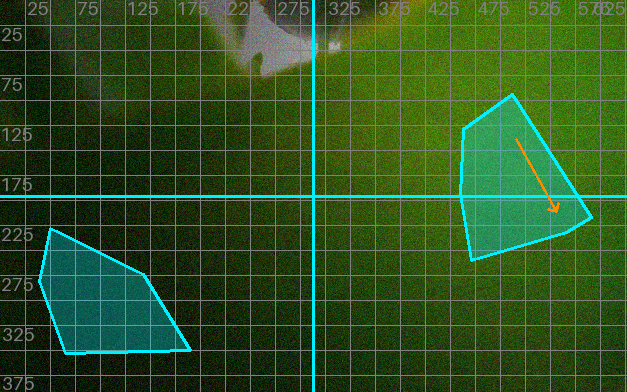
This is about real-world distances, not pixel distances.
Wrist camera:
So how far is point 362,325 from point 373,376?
1.2 centimeters

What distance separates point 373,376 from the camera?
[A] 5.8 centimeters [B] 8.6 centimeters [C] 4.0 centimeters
[A] 5.8 centimeters

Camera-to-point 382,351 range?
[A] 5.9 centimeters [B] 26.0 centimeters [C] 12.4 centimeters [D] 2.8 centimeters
[A] 5.9 centimeters

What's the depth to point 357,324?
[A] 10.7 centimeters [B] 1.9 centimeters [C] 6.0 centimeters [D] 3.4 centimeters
[C] 6.0 centimeters

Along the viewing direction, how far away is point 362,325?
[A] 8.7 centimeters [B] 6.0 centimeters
[B] 6.0 centimeters

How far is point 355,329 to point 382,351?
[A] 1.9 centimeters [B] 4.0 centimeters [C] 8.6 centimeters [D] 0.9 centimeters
[D] 0.9 centimeters

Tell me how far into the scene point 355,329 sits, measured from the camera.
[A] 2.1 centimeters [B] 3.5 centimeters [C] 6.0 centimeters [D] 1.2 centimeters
[C] 6.0 centimeters

